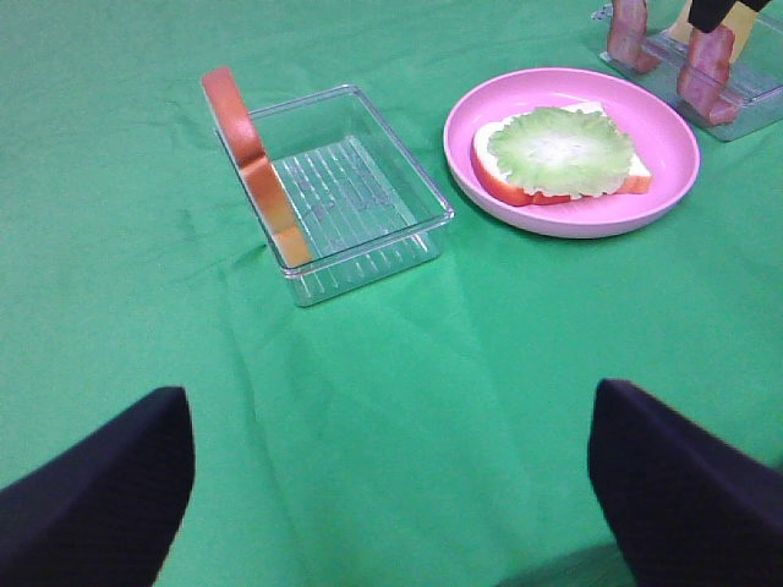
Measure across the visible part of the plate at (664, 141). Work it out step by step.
Real span ≈ 20.8 cm
Opposite edges: (445, 152), (699, 152)
Span in the image = 699 - 445 = 254 px
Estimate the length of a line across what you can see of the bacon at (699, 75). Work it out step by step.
Real span ≈ 4.9 cm
Opposite edges: (678, 77), (730, 74)
Span in the image = √((730 - 678)² + (77 - 74)²) = 52 px
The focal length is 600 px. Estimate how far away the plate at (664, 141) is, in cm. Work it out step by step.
Distance = focal length · real span / span in the image = 600 · 20.8 / 254 = 49.1 cm
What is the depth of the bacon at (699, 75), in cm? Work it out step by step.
Distance = focal length · real span / span in the image = 600 · 4.9 / 52 = 56.5 cm
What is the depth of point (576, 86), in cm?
58.2
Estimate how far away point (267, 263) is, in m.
0.475
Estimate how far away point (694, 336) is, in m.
0.421
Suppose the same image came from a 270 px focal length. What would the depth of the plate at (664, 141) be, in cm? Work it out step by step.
Distance = focal length · real span / span in the image = 270 · 20.8 / 254 = 22.1 cm
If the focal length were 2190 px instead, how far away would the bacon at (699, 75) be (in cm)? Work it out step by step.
Distance = focal length · real span / span in the image = 2190 · 4.9 / 52 = 206.4 cm
